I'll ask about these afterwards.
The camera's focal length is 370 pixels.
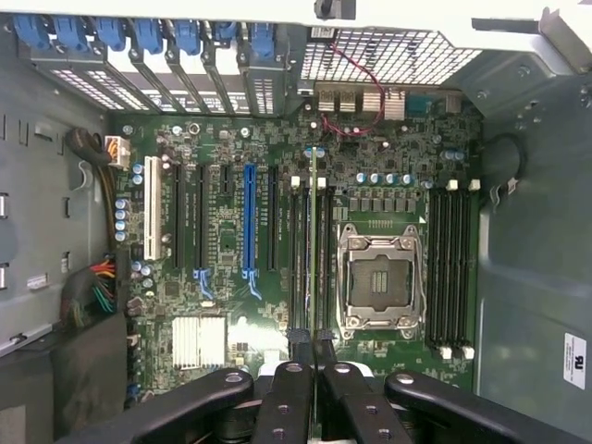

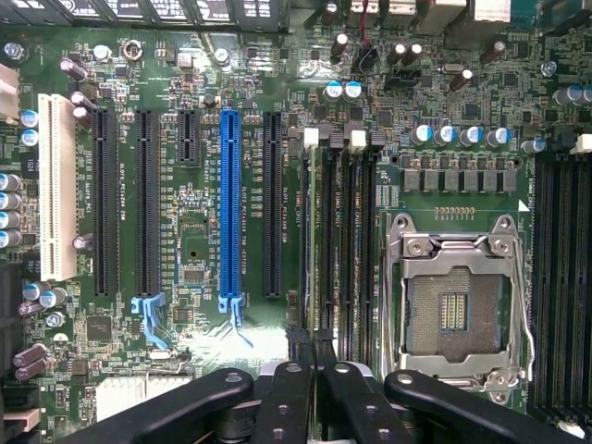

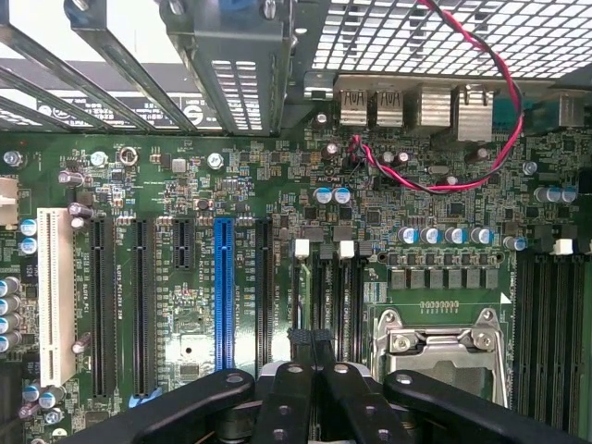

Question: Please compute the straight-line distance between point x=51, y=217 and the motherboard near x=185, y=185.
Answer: 2.5 inches

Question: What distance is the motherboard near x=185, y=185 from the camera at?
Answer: 7.4 inches

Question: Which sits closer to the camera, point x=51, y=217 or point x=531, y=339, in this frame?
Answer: Point x=51, y=217

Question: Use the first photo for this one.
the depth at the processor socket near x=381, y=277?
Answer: 12.8 inches

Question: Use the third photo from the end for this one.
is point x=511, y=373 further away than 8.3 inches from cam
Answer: Yes

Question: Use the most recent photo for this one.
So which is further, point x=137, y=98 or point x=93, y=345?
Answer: Point x=93, y=345

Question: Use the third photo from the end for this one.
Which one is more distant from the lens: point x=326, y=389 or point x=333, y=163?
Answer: Point x=333, y=163

